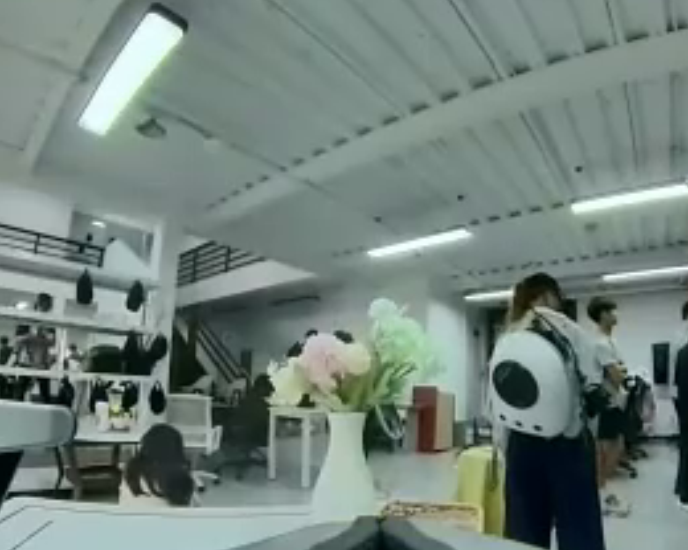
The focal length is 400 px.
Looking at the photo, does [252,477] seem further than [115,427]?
Yes

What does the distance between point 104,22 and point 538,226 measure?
173.45 inches

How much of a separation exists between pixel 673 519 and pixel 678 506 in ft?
1.215

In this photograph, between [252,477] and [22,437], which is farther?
[252,477]

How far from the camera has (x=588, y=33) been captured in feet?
6.280

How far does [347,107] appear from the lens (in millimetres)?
2858

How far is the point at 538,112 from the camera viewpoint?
8.712 feet

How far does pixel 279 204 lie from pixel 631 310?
5.034 meters

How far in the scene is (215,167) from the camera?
3.744m

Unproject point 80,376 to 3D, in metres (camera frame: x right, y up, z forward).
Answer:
(-2.122, -0.764, 2.856)

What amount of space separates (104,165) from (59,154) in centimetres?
43.5

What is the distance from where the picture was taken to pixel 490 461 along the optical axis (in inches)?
68.31

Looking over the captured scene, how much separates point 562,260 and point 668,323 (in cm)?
185.0

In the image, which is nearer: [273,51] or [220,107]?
[273,51]

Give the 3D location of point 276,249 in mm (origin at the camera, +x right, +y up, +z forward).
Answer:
(-875, 331, 5194)

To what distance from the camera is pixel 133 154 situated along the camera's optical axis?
345.8 cm

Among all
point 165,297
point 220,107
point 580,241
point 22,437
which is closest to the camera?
point 22,437

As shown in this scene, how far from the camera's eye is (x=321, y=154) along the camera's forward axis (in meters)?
3.418

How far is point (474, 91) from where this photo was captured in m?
2.512

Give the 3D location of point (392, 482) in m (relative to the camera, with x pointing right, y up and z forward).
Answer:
(0.499, -2.200, 3.862)

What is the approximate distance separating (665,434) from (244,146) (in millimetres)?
6680

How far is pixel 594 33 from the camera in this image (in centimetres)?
190.4

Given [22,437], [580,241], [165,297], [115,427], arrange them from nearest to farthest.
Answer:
[22,437], [115,427], [165,297], [580,241]
